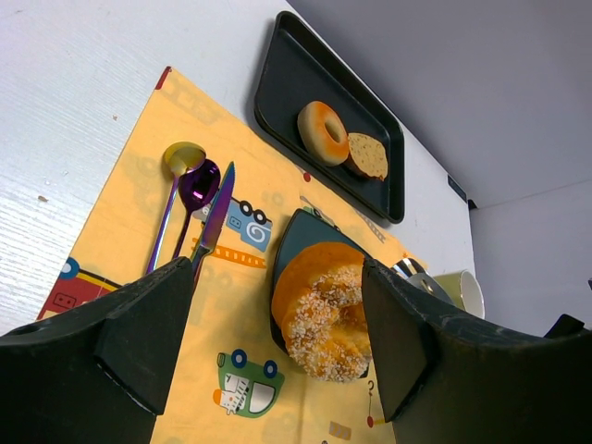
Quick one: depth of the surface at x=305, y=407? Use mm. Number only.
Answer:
407
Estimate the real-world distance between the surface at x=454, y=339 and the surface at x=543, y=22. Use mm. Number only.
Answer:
739
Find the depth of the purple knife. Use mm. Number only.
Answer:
390
